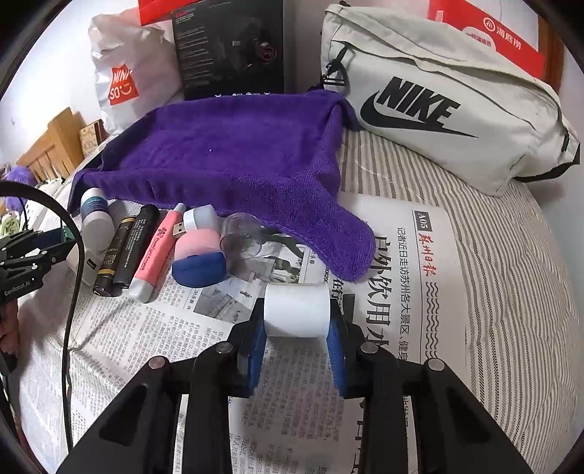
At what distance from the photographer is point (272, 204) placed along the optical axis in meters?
0.148

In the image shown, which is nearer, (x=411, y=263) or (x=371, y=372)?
(x=371, y=372)

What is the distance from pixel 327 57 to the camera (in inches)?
8.53

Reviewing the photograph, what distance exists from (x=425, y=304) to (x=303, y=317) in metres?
0.081

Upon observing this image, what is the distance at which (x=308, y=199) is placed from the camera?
13.2cm

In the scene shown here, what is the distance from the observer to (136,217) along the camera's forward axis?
0.164m

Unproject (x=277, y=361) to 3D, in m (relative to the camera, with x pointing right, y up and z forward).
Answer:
(-0.010, -0.060, 0.108)

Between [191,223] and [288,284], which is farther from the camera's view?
[191,223]

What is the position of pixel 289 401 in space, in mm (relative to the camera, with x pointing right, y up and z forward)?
(-3, -77, 94)

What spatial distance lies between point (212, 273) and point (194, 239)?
1.07 inches

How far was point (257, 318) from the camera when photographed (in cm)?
9.9

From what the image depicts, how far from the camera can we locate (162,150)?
24.2 cm

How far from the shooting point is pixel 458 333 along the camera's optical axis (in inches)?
4.28

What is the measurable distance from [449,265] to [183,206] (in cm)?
21.3

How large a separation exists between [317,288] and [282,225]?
0.065 m

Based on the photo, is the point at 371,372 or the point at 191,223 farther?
the point at 191,223

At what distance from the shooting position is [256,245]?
15.5 cm

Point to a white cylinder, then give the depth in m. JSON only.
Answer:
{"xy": [297, 310], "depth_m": 0.101}
